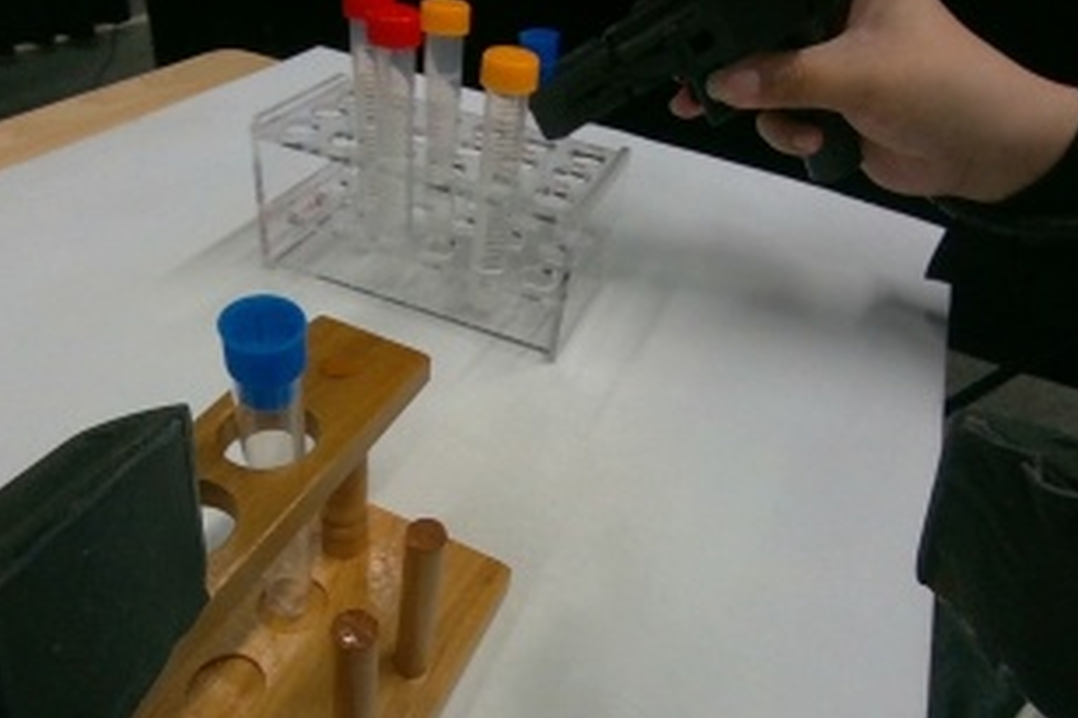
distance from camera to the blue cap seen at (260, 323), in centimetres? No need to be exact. Its depth is about 14 centimetres.
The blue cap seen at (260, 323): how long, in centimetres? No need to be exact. That's around 2 centimetres.
